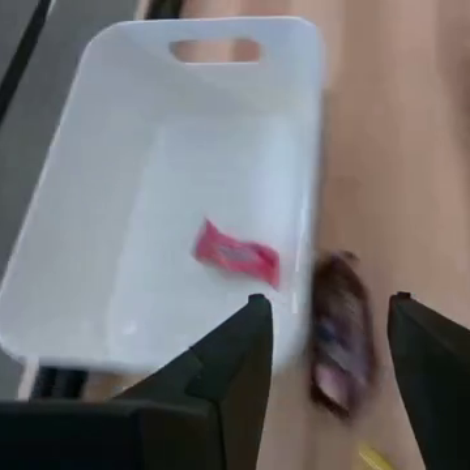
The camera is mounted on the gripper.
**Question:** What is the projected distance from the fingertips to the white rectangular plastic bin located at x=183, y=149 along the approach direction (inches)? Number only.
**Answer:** 8.1

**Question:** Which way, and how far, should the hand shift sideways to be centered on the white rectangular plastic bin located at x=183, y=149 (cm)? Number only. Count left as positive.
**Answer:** 8.9

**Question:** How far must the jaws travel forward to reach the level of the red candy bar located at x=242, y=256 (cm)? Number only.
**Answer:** 13.7

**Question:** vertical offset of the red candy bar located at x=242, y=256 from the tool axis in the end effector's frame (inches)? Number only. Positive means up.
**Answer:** -1.6

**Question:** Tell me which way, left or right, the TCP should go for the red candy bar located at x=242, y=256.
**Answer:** left

